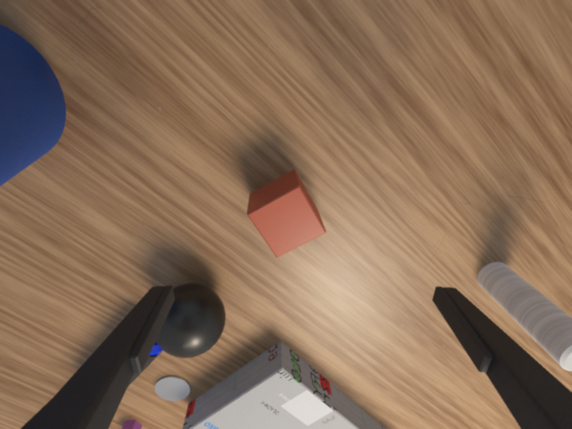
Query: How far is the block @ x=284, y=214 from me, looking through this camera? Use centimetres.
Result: about 14.6 cm
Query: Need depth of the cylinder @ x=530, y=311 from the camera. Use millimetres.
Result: about 162 mm
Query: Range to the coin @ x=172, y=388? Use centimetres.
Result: about 22.4 cm
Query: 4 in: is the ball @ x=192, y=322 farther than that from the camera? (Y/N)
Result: Y
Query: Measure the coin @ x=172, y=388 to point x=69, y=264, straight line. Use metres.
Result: about 0.113 m
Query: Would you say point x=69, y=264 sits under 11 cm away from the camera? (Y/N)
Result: N
